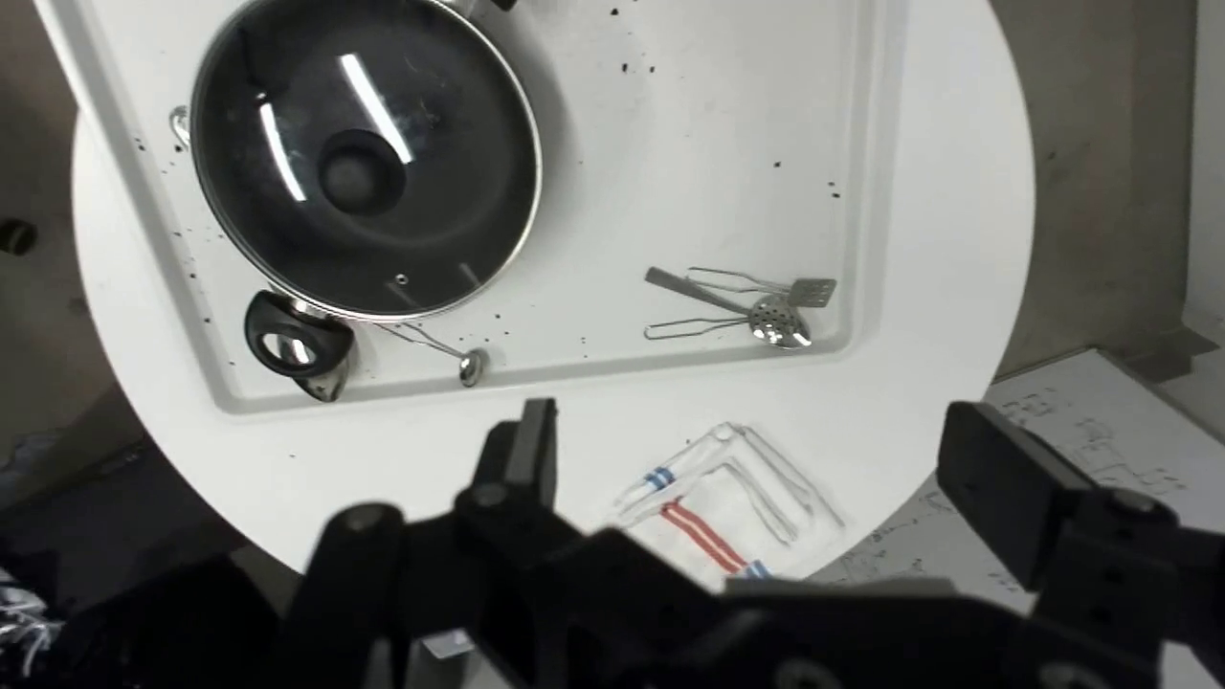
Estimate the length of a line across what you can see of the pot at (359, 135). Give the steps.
Actual span ~ 25.4 cm
Edge pixels: (214, 213), (530, 105)
Span in pixels = sqrt((530 - 214)**2 + (213 - 105)**2) = 334 px
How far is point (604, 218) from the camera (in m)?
0.63
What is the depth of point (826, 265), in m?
0.65
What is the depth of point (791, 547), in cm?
74.4
